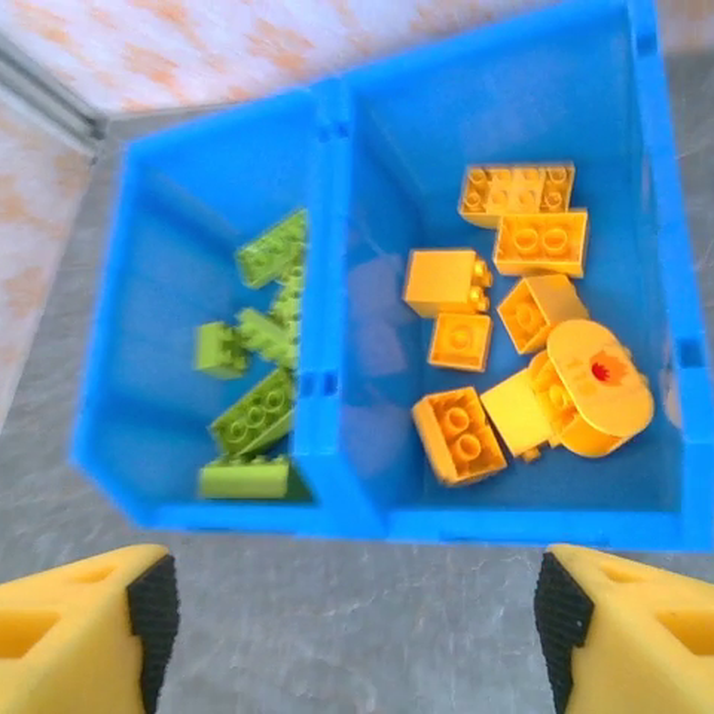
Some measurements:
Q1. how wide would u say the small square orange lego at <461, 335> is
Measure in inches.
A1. 1.3 inches

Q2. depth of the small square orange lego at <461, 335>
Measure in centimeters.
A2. 34.1 centimeters

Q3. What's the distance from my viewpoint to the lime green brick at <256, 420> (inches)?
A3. 15.0 inches

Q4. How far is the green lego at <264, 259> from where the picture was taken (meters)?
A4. 0.421 meters

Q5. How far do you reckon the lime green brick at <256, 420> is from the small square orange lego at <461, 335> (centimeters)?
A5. 14.4 centimeters

